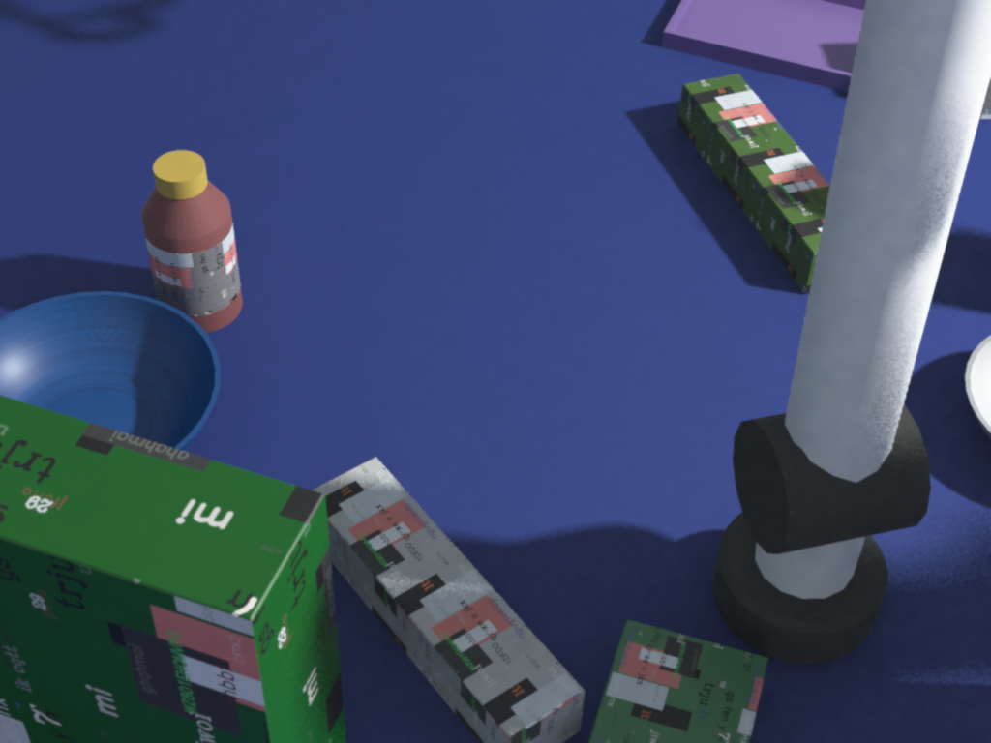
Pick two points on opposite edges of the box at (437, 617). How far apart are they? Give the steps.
Physical size ≈ 5.5 cm
Opposite edges: (403, 648), (482, 577)
Apparent size = √((482 − 403)² + (648 − 577)²) = 106 px
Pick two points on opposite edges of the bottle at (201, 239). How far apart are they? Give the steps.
Physical size ≈ 5.1 cm
Opposite edges: (147, 247), (233, 235)
Apparent size = √((233 − 147)² + (247 − 235)²) = 87 px
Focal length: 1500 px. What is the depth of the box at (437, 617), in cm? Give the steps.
Distance = focal length × physical size ÷ apparent size = 1500 × 5.5 ÷ 106 = 77.8 cm
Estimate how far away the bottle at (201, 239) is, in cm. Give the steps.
Distance = focal length × physical size ÷ apparent size = 1500 × 5.1 ÷ 87 = 87.9 cm
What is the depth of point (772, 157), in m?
1.023
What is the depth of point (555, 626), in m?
0.793
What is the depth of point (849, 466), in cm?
69.6
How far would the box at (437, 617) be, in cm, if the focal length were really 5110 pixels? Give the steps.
Distance = focal length × physical size ÷ apparent size = 5110 × 5.5 ÷ 106 = 265.1 cm
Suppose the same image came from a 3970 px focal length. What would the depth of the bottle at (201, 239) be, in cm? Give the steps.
Distance = focal length × physical size ÷ apparent size = 3970 × 5.1 ÷ 87 = 232.7 cm
